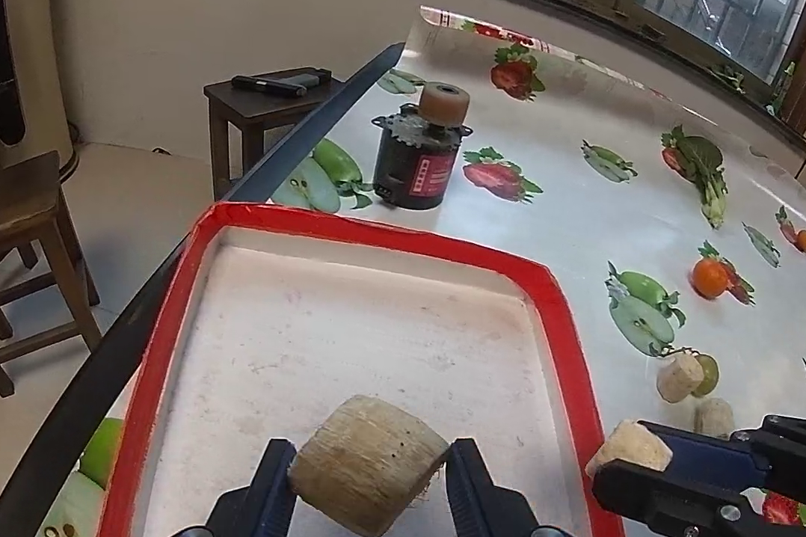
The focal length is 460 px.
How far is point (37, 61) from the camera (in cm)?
111.6
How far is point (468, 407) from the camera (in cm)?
22.6
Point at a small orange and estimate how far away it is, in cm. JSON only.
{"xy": [711, 280], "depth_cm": 32.2}
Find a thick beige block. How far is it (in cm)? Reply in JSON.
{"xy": [370, 458], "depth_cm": 10.3}
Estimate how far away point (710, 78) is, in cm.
92.3
